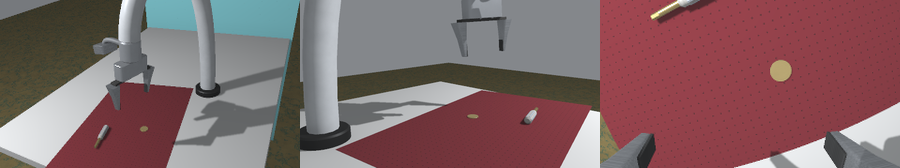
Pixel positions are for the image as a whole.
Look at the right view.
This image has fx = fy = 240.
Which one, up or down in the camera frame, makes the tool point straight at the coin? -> up
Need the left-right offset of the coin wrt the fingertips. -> right 53 millimetres
